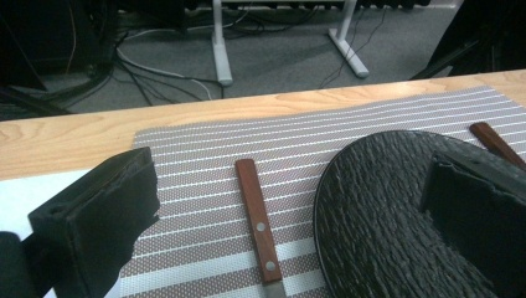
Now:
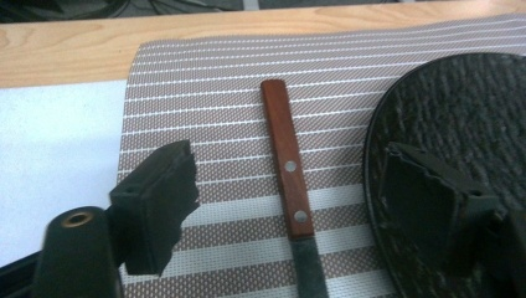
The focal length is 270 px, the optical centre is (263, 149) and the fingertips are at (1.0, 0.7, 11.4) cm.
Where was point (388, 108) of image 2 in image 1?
[330, 176]
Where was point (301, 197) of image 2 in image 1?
[270, 251]
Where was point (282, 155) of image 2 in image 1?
[254, 218]
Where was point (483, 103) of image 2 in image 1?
[400, 167]
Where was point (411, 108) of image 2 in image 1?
[347, 175]
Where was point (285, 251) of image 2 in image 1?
[261, 295]
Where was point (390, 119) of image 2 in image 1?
[332, 185]
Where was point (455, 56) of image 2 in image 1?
[377, 133]
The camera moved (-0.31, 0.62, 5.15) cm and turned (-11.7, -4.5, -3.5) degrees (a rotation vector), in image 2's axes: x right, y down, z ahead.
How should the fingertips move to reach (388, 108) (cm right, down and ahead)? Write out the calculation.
In image 1: (330, 176)
Lens distortion: small
Corrected for the turn = (330, 176) rotated by (11.7, 4.5, 3.5) degrees = (353, 125)
Parallax in x = 353 − 388 = -35 px
Pixels from centre = 353 − 263 = 90 px
Depth = (focal length × move right − pixels from centre × move ahead) / parallax = (270 × (-0.31) − 90 × 5.15) / (-35) = (-83.7 − 463.5) / (-35) = -547.2 / (-35) = 15.6 cm
Right of the camera = (x − centre x) × depth / focal length = (388 − 263) × 15.6 / 270 = 7.2 cm
Down from the camera = (y − centre y) × depth / focal length = (108 − 149) × 15.6 / 270 = -2.4 cm
From the fingertips = (right, down, depth) − fingertips = (7.2, -2.4, 15.6) − (1.0, 0.7, 11.4) = (6.2, -3.1, 4.2) cm
Is that point where the fingertips would close? no
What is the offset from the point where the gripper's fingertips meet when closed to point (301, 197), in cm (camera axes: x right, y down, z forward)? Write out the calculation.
In image 1: (270, 251)
Lens distortion: small
Corrected for the turn = (270, 251) rotated by (11.7, 4.5, 3.5) degrees = (286, 193)
Parallax in x = 286 − 301 = -15 px
Pixels from centre = 286 − 263 = 23 px
Depth = (focal length × move right − pixels from centre × move ahead) / parallax = (270 × (-0.31) − 23 × 5.15) / (-15) = (-83.7 − 118.45) / (-15) = -202.15 / (-15) = 13.5 cm
Right of the camera = (x − centre x) × depth / focal length = (301 − 263) × 13.5 / 270 = 1.9 cm
Down from the camera = (y − centre y) × depth / focal length = (197 − 149) × 13.5 / 270 = 2.4 cm
From the fingertips = (right, down, depth) − fingertips = (1.9, 2.4, 13.5) − (1.0, 0.7, 11.4) = (0.9, 1.7, 2.1) cm
Is that point where the fingertips would close? no
